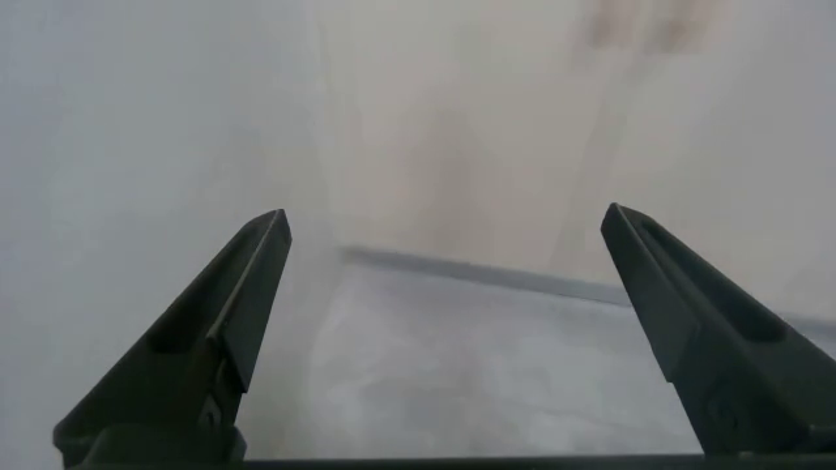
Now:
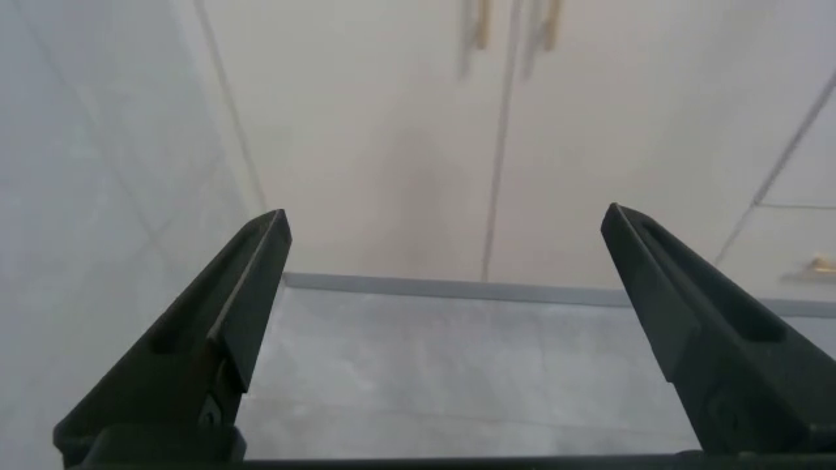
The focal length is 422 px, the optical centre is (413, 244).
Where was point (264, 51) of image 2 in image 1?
[378, 34]
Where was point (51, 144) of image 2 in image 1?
[200, 114]
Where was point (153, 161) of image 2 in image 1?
[268, 134]
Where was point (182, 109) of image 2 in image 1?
[294, 85]
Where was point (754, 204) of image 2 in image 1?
out of view
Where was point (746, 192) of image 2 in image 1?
out of view
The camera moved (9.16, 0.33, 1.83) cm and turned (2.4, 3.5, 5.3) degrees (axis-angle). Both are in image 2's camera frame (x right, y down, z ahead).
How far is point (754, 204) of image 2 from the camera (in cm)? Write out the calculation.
In image 1: out of view, so can't triangulate
Depth by eye ≈ 63.6 cm
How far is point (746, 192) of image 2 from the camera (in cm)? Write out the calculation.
In image 1: out of view, so can't triangulate
Depth by eye ≈ 61.6 cm
